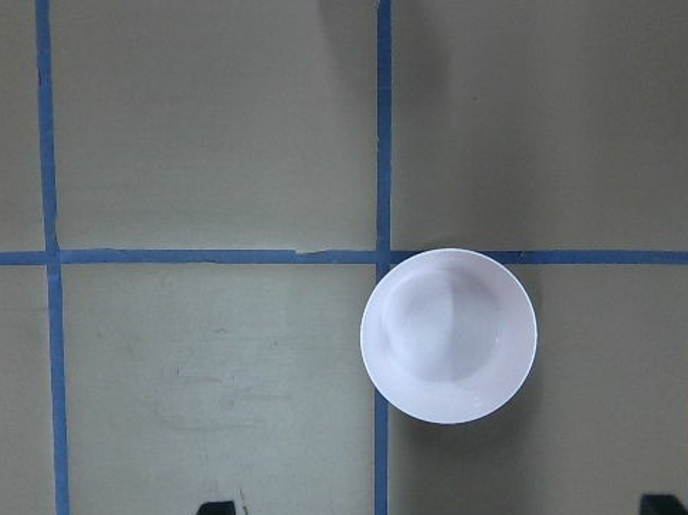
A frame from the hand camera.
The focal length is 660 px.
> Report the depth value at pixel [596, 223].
About 47.0 cm
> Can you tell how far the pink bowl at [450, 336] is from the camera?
About 47.8 cm
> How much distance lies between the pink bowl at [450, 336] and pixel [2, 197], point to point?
About 33.9 cm
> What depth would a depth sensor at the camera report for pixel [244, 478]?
About 49.6 cm
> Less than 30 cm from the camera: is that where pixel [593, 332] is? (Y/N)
N
